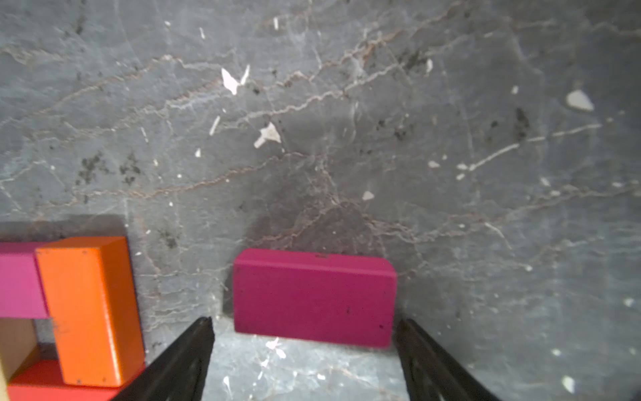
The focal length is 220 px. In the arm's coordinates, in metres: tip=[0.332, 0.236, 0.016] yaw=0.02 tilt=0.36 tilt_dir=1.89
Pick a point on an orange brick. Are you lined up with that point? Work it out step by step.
Orange brick: pixel (85, 268)
Spot straight below the gripper: (310, 329)
Offset right in the picture ~ -0.092 m
Offset up in the picture ~ 0.024 m
Picture right, in the arm's axes = (cos(yaw), sin(yaw)) = (cos(0.02), sin(0.02)) = (1.000, 0.020)
Picture up, in the arm's axes = (-sin(yaw), cos(yaw)) = (-0.020, 1.000)
Move = offset right * picture right + offset up * picture up = -0.092 * (1.000, 0.020) + 0.024 * (-0.020, 1.000) = (-0.092, 0.022) m
Goal = tip + move = (0.332, 0.236) + (-0.092, 0.022) = (0.240, 0.258) m
Length of the move = sqrt((-0.092)**2 + 0.022**2) = 0.095 m
Lined up (within 0.02 m)? 0.095 >= 0.02, so no
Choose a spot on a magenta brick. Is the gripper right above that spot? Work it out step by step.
Magenta brick: pixel (319, 297)
Spot straight below the gripper: (310, 329)
Offset right in the picture ~ 0.004 m
Offset up in the picture ~ 0.019 m
Picture right, in the arm's axes = (cos(yaw), sin(yaw)) = (cos(0.02), sin(0.02)) = (1.000, 0.020)
Picture up, in the arm's axes = (-sin(yaw), cos(yaw)) = (-0.020, 1.000)
Move = offset right * picture right + offset up * picture up = 0.004 * (1.000, 0.020) + 0.019 * (-0.020, 1.000) = (0.004, 0.019) m
Goal = tip + move = (0.332, 0.236) + (0.004, 0.019) = (0.336, 0.255) m
Length of the move = sqrt(0.004**2 + 0.019**2) = 0.019 m
Lined up (within 0.02 m)? 0.019 < 0.02, so yes
